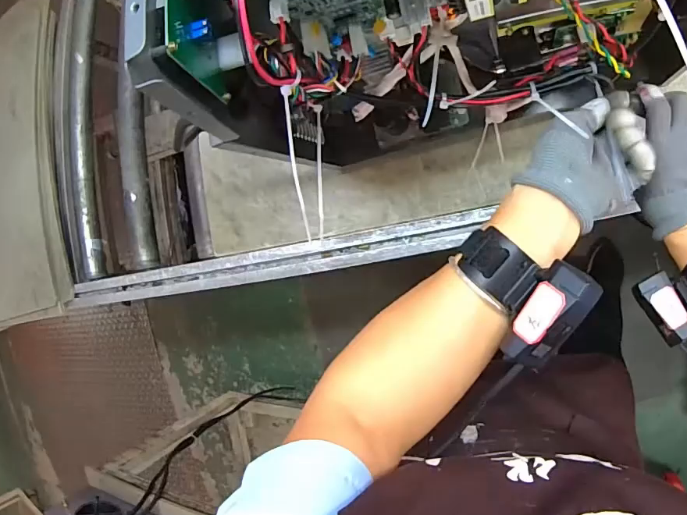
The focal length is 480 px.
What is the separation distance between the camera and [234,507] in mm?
241

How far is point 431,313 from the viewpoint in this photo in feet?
0.988

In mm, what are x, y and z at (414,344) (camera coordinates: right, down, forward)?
(43, 55, 298)

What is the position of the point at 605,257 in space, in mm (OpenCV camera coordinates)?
(686, 12, 1135)

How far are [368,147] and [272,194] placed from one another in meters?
0.148

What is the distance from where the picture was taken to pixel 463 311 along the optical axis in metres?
0.295

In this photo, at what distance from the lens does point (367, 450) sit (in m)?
0.284

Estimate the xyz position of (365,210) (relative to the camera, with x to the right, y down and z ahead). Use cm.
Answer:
(2.7, -5.8, 59.3)

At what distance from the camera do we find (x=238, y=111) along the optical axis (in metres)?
0.374

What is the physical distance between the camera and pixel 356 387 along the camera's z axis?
300 mm

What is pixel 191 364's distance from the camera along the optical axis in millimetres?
1676

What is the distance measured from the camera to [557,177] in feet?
0.980

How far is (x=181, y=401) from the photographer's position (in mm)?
1731

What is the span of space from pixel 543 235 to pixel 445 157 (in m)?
0.277
